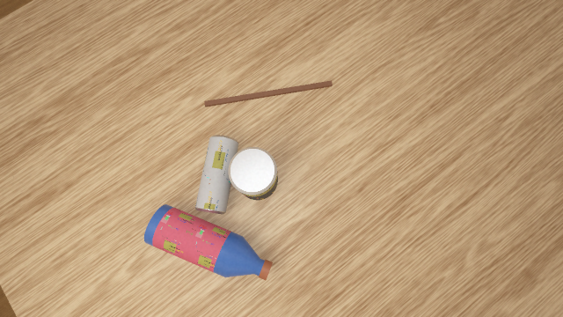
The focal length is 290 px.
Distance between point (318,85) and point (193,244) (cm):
36.9
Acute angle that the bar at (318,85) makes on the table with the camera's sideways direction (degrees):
10
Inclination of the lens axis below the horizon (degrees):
78
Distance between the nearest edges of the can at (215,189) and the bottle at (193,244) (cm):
1.0
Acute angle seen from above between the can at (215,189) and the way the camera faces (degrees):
9
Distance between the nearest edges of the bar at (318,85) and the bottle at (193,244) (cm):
19.9
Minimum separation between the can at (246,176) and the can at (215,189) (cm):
0.7
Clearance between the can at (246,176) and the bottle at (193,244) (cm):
6.3
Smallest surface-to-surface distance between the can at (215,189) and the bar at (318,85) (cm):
7.4
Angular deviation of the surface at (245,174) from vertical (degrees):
90
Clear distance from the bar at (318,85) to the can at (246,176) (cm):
12.4
